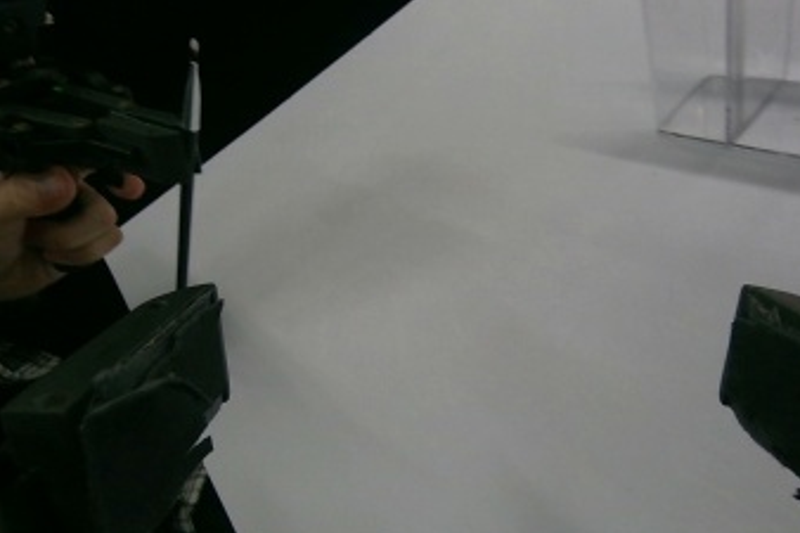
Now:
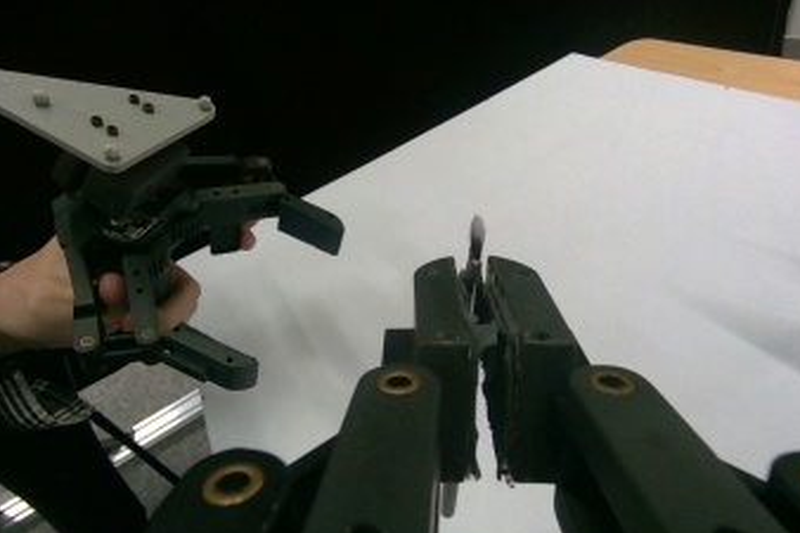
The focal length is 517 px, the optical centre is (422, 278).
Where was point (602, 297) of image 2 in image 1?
[484, 156]
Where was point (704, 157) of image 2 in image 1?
[560, 29]
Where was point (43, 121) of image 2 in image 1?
out of view
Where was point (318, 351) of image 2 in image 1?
[245, 269]
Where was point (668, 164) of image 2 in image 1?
[531, 42]
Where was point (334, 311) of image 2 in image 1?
[255, 235]
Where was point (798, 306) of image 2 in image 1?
[641, 118]
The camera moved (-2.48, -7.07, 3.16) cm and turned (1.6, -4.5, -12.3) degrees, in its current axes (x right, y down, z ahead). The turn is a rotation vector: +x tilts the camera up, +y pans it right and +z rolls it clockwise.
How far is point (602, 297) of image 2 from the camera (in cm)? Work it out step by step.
Match in image 1: (484, 156)
Lens distortion: small
With the camera's turn undone = (484, 156) rotated by (-1.6, 4.5, 12.3) degrees = (548, 190)
Disparity in y = 190 - 297 = -107 px
Pixels from centre = 190 - 278 = -88 px
Depth = (focal length · move down - pixels from centre · move ahead) / disparity = (517 · (-7.07) - (-88) · 3.16) / (-107) = (-3655.19 - (-278.08)) / (-107) = -3377.11 / (-107) = 31.6 cm
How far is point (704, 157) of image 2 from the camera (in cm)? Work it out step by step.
Match in image 1: (560, 29)
Lens distortion: small
With the camera's turn undone = (560, 29) rotated by (-1.6, 4.5, 12.3) degrees = (652, 80)
Disparity in y = 80 - 157 = -77 px
Pixels from centre = 80 - 278 = -198 px
Depth = (focal length · move down - pixels from centre · move ahead) / disparity = (517 · (-7.07) - (-198) · 3.16) / (-77) = (-3655.19 - (-625.68)) / (-77) = -3029.51 / (-77) = 39.3 cm
